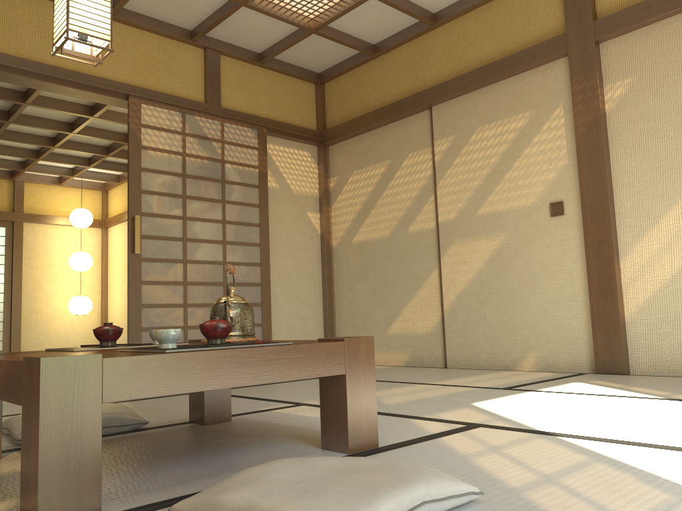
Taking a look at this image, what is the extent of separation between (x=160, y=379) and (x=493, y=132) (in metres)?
3.82

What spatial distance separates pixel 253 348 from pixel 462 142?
3675 mm

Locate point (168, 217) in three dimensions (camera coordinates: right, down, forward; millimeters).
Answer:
(-1400, -305, 4786)

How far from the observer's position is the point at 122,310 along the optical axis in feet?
32.2

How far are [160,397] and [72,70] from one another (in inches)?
102

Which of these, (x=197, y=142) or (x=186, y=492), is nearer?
(x=186, y=492)

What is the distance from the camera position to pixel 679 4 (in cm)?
361

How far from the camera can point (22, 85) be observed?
4335 mm

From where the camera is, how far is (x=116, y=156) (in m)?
8.53

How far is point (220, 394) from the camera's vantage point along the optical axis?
249cm

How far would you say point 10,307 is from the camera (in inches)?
367

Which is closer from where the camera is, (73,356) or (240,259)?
(73,356)

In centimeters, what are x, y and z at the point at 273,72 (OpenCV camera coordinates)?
(-67, -180, 583)

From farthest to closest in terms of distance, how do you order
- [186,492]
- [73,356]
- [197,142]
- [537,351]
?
[197,142], [537,351], [186,492], [73,356]

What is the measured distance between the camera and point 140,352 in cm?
159

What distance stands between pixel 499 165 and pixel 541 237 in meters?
0.68

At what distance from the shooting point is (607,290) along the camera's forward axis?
3.84m

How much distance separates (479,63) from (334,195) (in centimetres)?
197

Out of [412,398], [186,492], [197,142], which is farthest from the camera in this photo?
[197,142]

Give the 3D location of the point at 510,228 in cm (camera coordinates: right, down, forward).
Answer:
(129, -20, 448)

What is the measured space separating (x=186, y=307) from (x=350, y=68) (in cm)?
285

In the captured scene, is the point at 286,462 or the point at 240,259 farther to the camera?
the point at 240,259

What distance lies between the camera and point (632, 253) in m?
3.81
